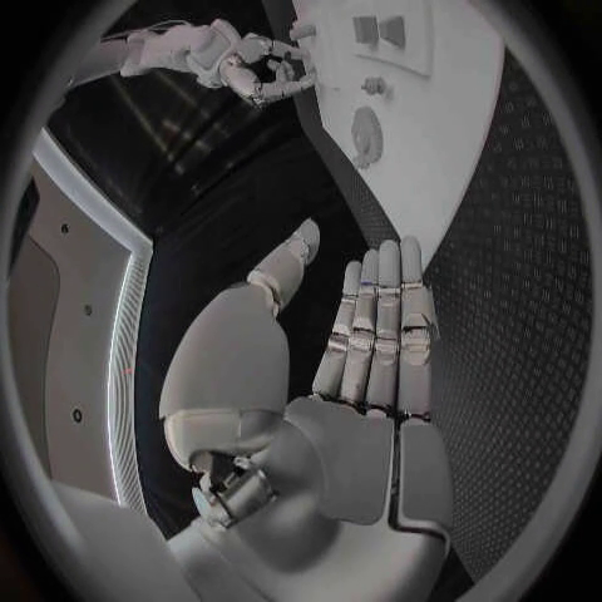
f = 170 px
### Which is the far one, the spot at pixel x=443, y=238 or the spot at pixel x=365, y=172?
spot at pixel x=365, y=172

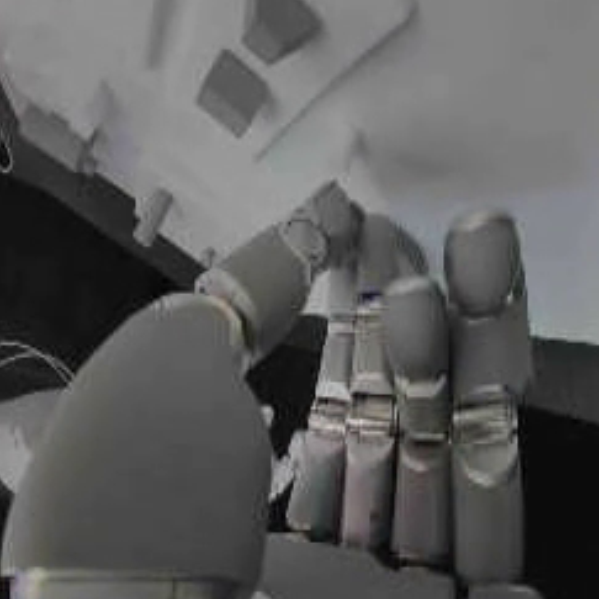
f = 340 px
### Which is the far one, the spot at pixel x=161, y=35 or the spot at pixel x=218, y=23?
spot at pixel x=161, y=35

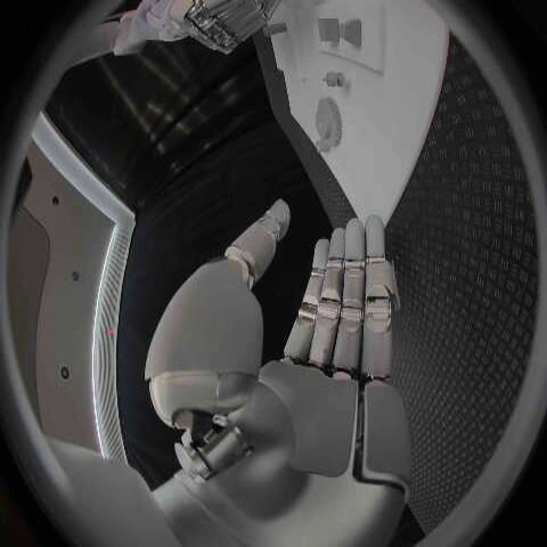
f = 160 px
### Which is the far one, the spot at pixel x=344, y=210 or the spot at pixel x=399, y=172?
spot at pixel x=344, y=210

